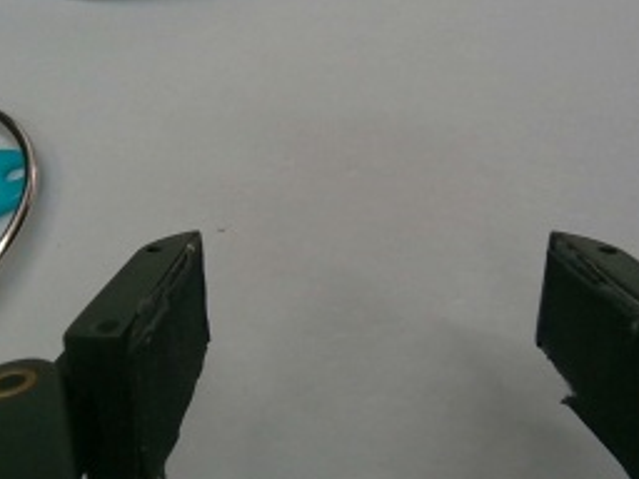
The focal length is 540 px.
Pixel x=415, y=88 — depth? I need it in centimeters. Answer: 16 centimetres.
Can you tell me which is farther away, pixel x=310, y=328 or pixel x=353, y=43? Answer: Pixel x=353, y=43.
What's the distance from my viewpoint to pixel x=500, y=150? I need it in centimeters. Answer: 15 centimetres.
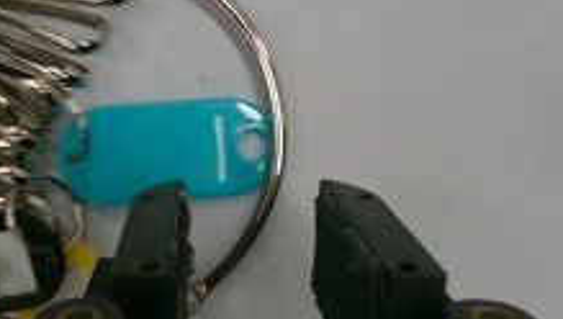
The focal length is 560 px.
Pixel x=502, y=21 — depth? I need it in centimeters. Answer: 14 centimetres.
What's the distance from my viewpoint to pixel x=224, y=34? I need it in centimeters. Answer: 13 centimetres.
